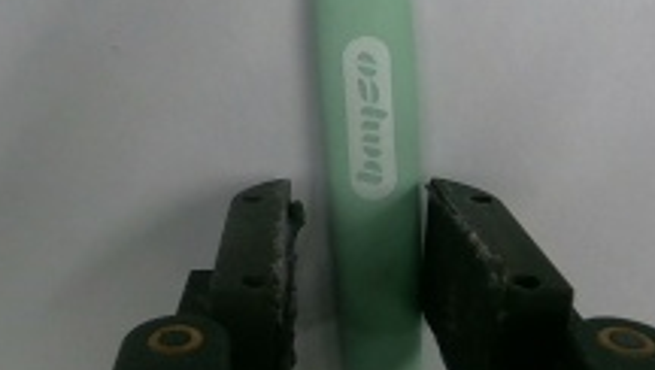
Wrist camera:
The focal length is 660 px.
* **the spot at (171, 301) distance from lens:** 12 centimeters
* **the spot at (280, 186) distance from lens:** 11 centimeters
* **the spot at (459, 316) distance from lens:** 8 centimeters
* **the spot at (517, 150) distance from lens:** 12 centimeters
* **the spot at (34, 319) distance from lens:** 12 centimeters
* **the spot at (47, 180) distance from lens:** 11 centimeters
